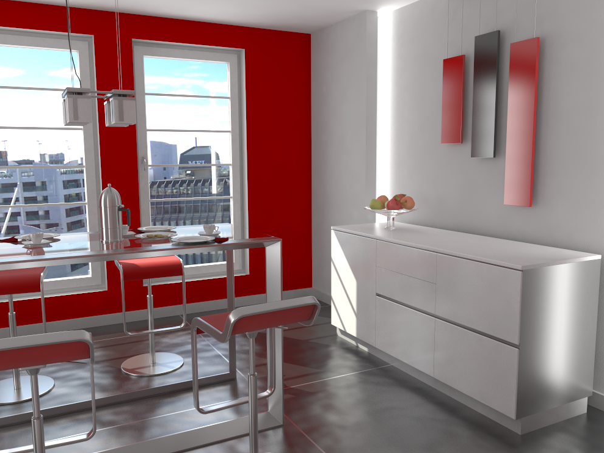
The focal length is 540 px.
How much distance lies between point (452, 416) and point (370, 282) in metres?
1.10

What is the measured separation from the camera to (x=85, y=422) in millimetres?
2919

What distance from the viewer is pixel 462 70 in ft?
12.2

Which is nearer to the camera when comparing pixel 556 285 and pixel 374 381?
pixel 556 285

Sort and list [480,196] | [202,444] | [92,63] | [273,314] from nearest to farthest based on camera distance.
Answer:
[273,314] < [202,444] < [480,196] < [92,63]

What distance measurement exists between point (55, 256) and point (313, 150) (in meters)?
3.39

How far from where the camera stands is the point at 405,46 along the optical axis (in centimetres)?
433

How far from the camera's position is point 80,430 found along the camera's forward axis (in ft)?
9.27

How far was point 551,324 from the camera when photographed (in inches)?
109

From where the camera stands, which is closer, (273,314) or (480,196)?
(273,314)

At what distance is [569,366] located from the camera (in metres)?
2.87

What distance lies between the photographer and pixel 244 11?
14.6 ft

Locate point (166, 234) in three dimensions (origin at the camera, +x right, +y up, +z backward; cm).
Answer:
(-72, -4, -288)

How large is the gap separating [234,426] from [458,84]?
2.66m

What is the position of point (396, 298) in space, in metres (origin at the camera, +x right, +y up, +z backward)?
(0.62, -0.47, -3.52)

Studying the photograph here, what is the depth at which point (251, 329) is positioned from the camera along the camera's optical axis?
2109 mm

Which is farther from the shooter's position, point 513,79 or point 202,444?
point 513,79

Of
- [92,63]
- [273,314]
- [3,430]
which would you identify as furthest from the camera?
[92,63]

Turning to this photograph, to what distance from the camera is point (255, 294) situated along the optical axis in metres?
5.27

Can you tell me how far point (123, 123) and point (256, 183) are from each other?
2.53m

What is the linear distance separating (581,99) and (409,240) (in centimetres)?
125

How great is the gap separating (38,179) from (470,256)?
343cm

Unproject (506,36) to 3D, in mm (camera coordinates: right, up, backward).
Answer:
(1301, 1209, -3448)
